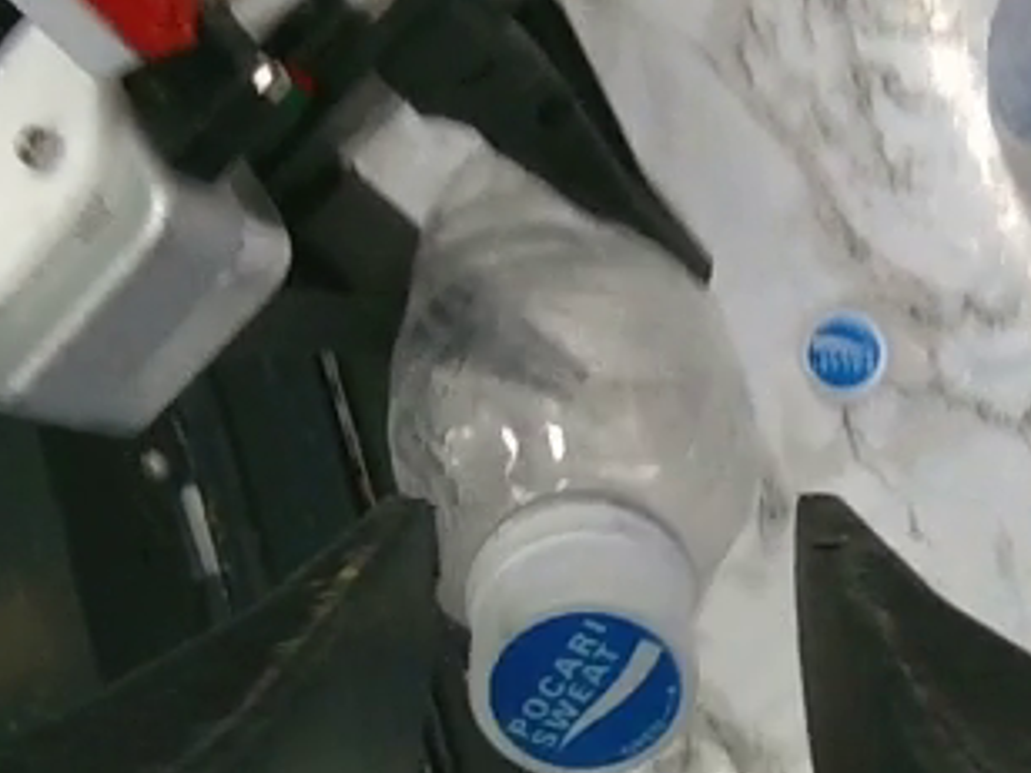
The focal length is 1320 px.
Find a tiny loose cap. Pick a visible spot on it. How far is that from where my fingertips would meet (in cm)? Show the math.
Where the fingertips would meet: at (614, 525), depth ~ 14.9 cm
Tiny loose cap: at (845, 349), depth ~ 45.7 cm
Ahead = object depth - fingertip depth = 45.7 - 14.9 = 30.8 cm
Right of the fingertips ~ 6.7 cm
Down from the fingertips ~ -2.0 cm
Straight-line distance = sqrt(ahead**2 + right**2 + down**2) = sqrt(30.8**2 + 6.7**2 + (-2.0)**2) = 31.6 cm
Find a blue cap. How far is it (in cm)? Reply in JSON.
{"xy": [584, 687], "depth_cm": 16.4}
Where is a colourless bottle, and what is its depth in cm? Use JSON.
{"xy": [567, 396], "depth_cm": 19.1}
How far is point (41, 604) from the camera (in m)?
0.525
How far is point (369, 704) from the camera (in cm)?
11.3
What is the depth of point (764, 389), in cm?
46.7
